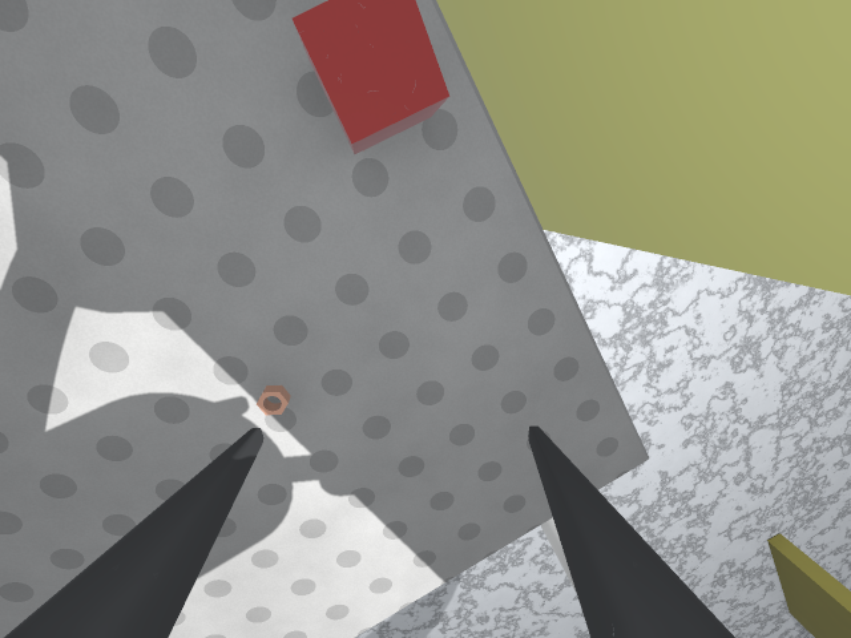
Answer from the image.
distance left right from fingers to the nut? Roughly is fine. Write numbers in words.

Left: five centimetres

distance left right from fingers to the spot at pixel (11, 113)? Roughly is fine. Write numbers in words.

Left: ten centimetres

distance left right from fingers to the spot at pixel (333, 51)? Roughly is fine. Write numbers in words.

Left: one centimetre

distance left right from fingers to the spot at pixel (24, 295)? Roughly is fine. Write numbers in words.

Left: eleven centimetres

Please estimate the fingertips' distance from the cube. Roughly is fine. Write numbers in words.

Ten centimetres

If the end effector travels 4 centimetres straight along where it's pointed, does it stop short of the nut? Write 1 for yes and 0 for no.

0

